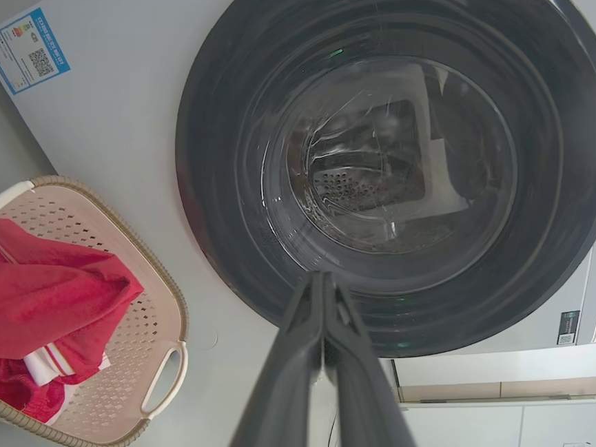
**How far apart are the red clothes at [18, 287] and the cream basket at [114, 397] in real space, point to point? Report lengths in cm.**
Approx. 19.2 cm

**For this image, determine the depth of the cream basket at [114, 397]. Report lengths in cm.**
Approx. 43.6 cm

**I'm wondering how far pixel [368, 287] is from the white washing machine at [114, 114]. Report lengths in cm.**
Approx. 37.4 cm

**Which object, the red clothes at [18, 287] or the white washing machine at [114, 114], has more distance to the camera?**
The white washing machine

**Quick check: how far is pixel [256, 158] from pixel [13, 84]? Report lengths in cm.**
Approx. 27.4 cm

